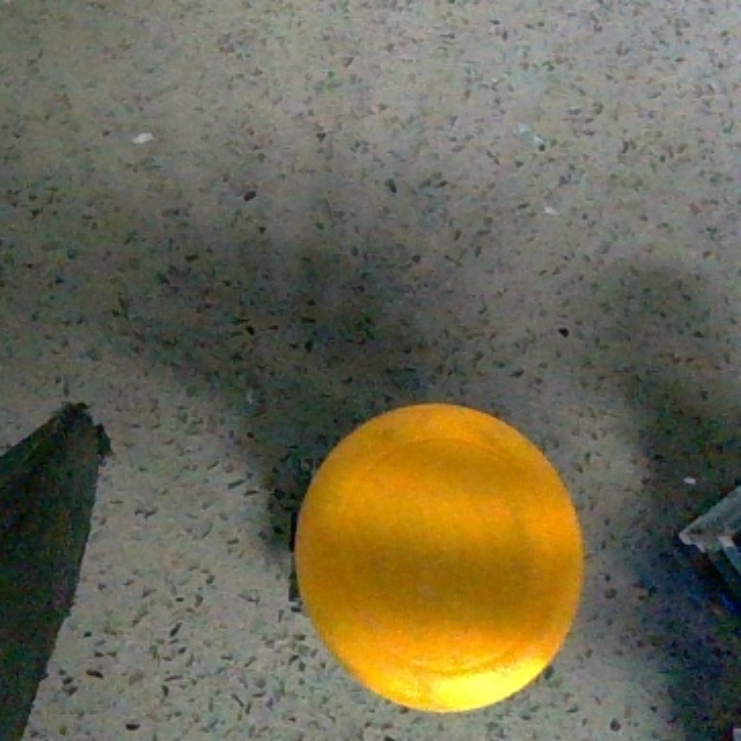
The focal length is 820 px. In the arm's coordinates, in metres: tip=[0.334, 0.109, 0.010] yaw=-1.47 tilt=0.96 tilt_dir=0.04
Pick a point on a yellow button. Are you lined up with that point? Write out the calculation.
Yellow button: pixel (437, 559)
Where the gripper would land if lowered straight down: (406, 452)
Error right in the image ~ 0.004 m
Error up in the image ~ -0.013 m
Image right, in the arm's axes = (cos(yaw), sin(yaw)) = (cos(-1.47), sin(-1.47)) = (0.101, -0.995)
Image up, in the arm's axes = (-sin(yaw), cos(yaw)) = (0.995, 0.101)
Move = error right * image right + error up * image up = 0.004 * (0.101, -0.995) + (-0.013) * (0.995, 0.101) = (-0.013, -0.005) m
New position = tip + move = (0.334, 0.109) + (-0.013, -0.005) = (0.321, 0.104) m
Length of the move = sqrt((-0.013)**2 + (-0.005)**2) = 0.014 m
Lined up (within 0.02 m)? 0.014 < 0.02, so yes
